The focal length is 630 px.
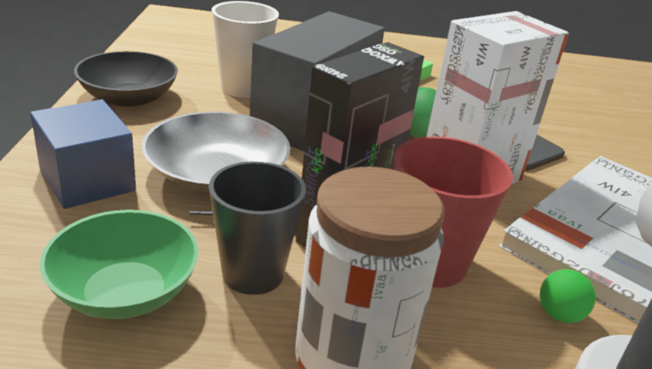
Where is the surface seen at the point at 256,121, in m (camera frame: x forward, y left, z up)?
(0.643, 0.071, 0.064)

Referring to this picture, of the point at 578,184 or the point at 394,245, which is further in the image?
the point at 578,184

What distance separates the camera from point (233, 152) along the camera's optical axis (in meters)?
0.635

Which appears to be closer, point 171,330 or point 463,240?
point 171,330

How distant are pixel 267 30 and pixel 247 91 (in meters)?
0.078

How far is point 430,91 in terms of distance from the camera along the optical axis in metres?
0.685

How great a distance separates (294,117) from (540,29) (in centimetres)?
24.9

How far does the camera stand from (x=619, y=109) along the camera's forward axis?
842mm

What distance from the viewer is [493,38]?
0.532 meters

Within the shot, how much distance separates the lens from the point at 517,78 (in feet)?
1.833

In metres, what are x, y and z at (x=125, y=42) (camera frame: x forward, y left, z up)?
(0.861, 0.274, 0.194)

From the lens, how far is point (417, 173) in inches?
20.31

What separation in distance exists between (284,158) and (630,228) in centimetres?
31.9

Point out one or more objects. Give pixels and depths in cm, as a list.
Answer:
- box (84, 152): 51.9 cm
- jar (368, 270): 33.6 cm
- ball (567, 296): 45.8 cm
- bowl (119, 263): 47.9 cm

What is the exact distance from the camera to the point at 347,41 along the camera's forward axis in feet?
2.182

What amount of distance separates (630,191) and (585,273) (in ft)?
0.535

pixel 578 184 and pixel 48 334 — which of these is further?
pixel 578 184

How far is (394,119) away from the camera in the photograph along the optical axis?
1.619 ft
